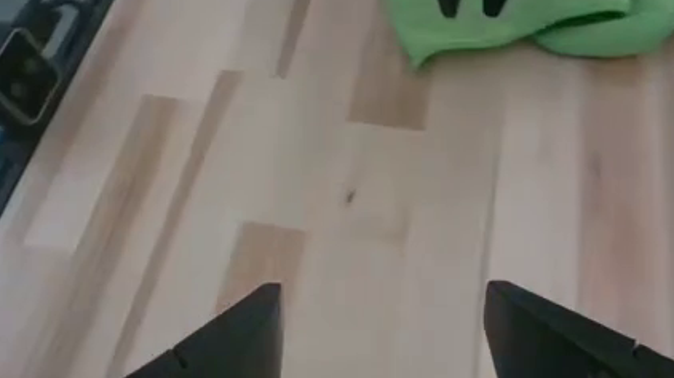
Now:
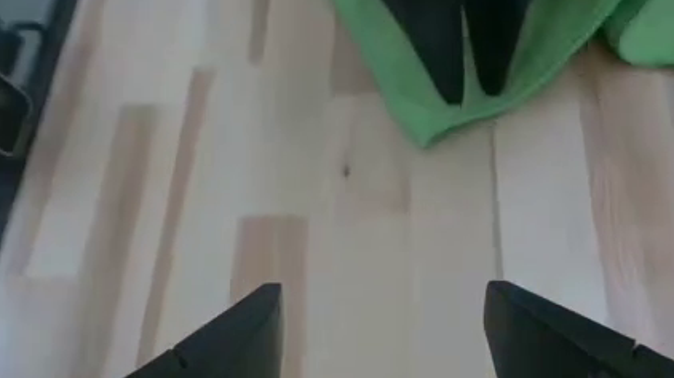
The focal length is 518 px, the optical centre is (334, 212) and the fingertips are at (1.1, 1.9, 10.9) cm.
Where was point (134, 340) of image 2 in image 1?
[120, 321]
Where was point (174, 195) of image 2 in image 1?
[182, 189]
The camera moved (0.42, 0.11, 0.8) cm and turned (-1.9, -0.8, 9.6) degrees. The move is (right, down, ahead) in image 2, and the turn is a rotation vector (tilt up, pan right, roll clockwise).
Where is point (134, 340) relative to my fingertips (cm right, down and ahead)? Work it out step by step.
Same point in image 1: (120, 321)
Lens distortion: small
Without the rotation = (120, 321) rotated by (1.9, 0.8, -9.6) degrees = (149, 336)
Shift in x = 149 − 134 = 15 px
Pixels from centre = 149 − 334 = -185 px
Depth = (focal length × move right − pixels from centre × move ahead) / shift = (518 × 0.42 − (-185) × 0.8) / 15 = (217.56 − (-148)) / 15 = 365.56 / 15 = 24.4 cm
Right of the camera = (x − centre x) × depth / focal length = (134 − 334) × 24.4 / 518 = -9.4 cm
Down from the camera = (y − centre y) × depth / focal length = (340 − 212) × 24.4 / 518 = 6.0 cm
Offset = (right, down, depth) − fingertips = (-9.4, 6.0, 24.4) − (1.1, 1.9, 10.9) = (-10.5, 4.1, 13.5) cm
Between the fingers? no
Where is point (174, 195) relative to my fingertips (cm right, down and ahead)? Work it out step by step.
Same point in image 1: (182, 189)
Lens distortion: small
Without the rotation = (182, 189) rotated by (1.9, 0.8, -9.6) degrees = (186, 197)
Shift in x = 186 − 174 = 12 px
Pixels from centre = 186 − 334 = -148 px
Depth = (focal length × move right − pixels from centre × move ahead) / shift = (518 × 0.42 − (-148) × 0.8) / 12 = (217.56 − (-118.4)) / 12 = 335.96 / 12 = 28.0 cm
Right of the camera = (x − centre x) × depth / focal length = (174 − 334) × 28.0 / 518 = -8.6 cm
Down from the camera = (y − centre y) × depth / focal length = (195 − 212) × 28.0 / 518 = -0.9 cm
Offset = (right, down, depth) − fingertips = (-8.6, -0.9, 28.0) − (1.1, 1.9, 10.9) = (-9.7, -2.8, 17.1) cm
Between the fingers? no
